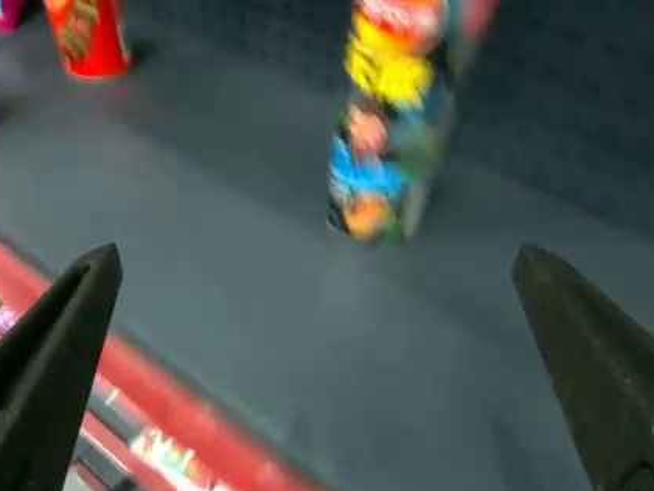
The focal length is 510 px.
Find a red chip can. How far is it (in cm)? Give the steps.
Pixel: (81, 47)
Opposite edges: (56, 43), (123, 30)
Span in the image = √((123 − 56)² + (43 − 30)²) = 68 px
True span ≈ 6.0 cm
Depth = focal length × true span ÷ span in the image = 510 × 6.0 ÷ 68 = 45.0 cm
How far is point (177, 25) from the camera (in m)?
0.535
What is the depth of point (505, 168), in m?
0.411
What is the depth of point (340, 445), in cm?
26.8
